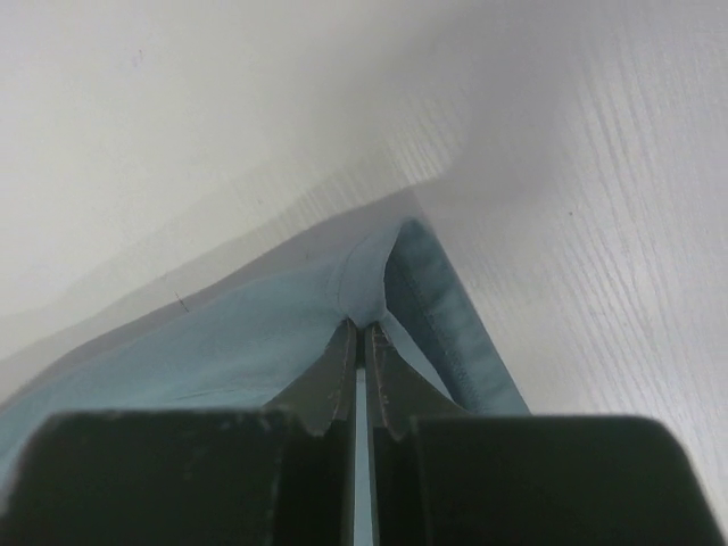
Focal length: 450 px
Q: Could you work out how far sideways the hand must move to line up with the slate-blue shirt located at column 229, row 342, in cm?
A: I'd say 7.4 cm to the left.
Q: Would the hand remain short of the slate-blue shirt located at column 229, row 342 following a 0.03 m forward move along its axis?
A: Yes.
